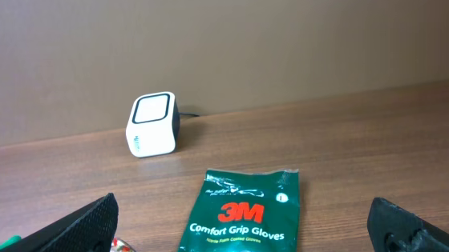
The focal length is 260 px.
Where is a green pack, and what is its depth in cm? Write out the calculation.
Location: (242, 226)
Edges: (190, 214), (298, 214)
Size in the image = 298 − 190 = 108 px
Actual size ≈ 13.4 cm
Depth = focal length × actual size ÷ size in the image = 260 × 13.4 ÷ 108 = 32.3 cm
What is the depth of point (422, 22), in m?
0.562
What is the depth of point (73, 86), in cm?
60.3
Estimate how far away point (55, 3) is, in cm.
52.7
